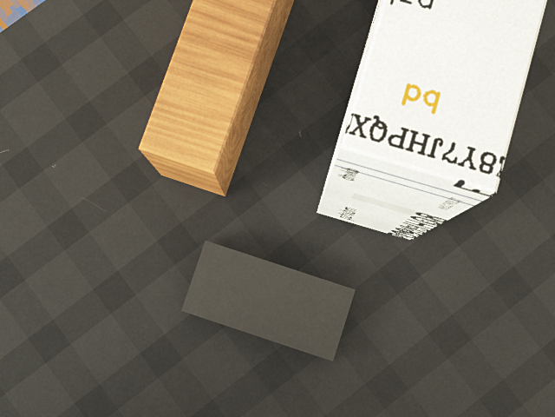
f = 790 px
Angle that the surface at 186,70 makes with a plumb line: 90°
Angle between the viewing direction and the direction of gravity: 7°
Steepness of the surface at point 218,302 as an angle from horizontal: 0°
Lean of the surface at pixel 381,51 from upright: 90°
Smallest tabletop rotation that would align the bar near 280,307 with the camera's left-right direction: 18°
